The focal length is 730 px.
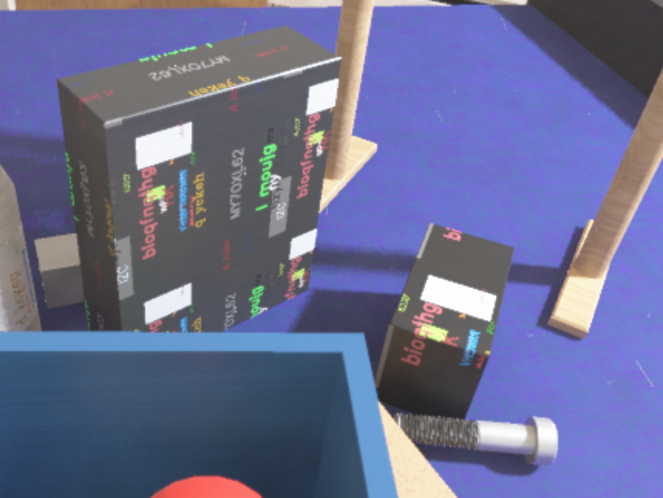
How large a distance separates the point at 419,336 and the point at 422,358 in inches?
0.74

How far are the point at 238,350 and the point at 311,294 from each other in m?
0.285

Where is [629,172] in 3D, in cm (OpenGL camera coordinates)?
(23.0, 5.9, -57.8)

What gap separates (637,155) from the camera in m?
0.568

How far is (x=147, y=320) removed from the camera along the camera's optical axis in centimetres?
48.6

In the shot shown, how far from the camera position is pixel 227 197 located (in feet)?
1.549

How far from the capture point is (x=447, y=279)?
516mm

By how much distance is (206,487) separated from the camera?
11.09 inches

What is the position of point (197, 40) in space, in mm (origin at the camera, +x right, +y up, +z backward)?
(-176, 272, -944)

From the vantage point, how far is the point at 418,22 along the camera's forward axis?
1.079m

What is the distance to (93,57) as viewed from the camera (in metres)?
0.874

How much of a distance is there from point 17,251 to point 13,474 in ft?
0.488

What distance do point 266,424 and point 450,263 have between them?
8.94 inches

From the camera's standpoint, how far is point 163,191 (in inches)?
16.95
